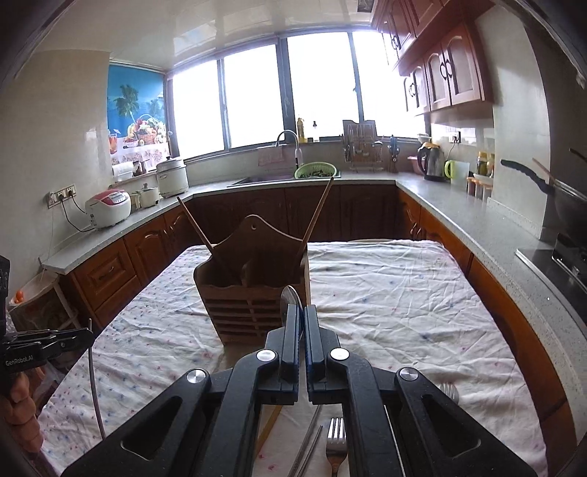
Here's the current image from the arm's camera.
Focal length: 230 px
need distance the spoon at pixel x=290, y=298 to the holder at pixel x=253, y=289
about 14.9 cm
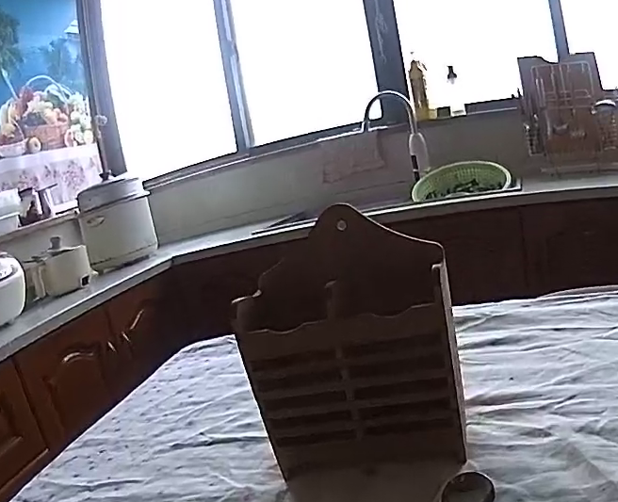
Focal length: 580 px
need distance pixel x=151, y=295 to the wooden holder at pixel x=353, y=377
about 143.1 cm
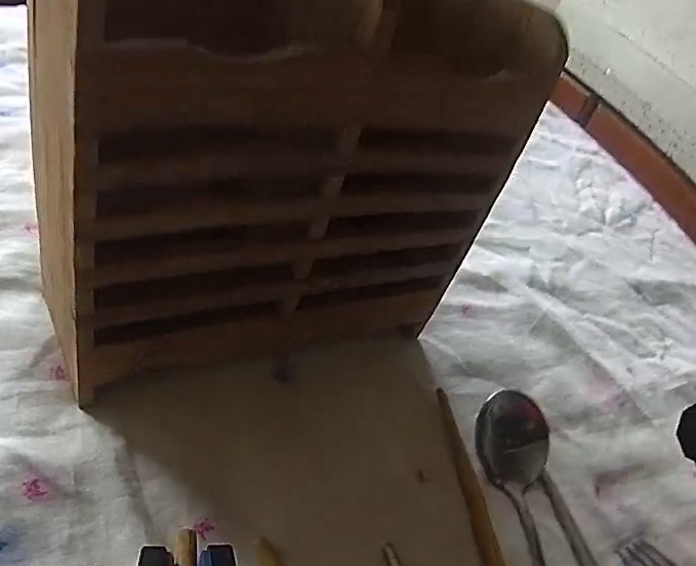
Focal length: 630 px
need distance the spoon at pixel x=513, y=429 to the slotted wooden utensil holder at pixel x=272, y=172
about 12.6 cm
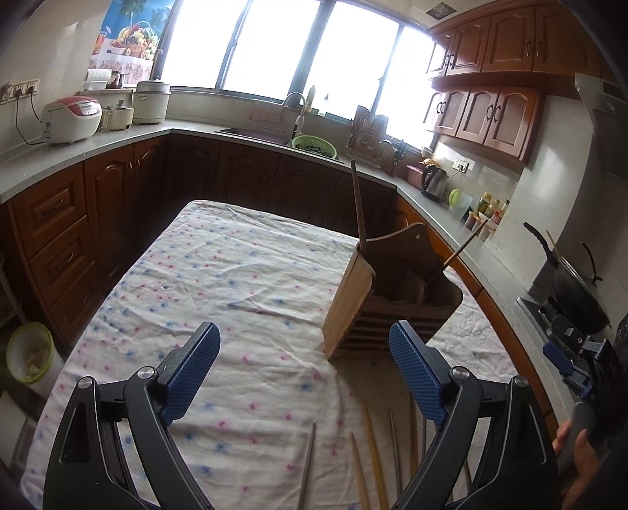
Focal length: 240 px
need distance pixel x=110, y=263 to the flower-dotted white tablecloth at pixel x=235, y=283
about 105.7 cm
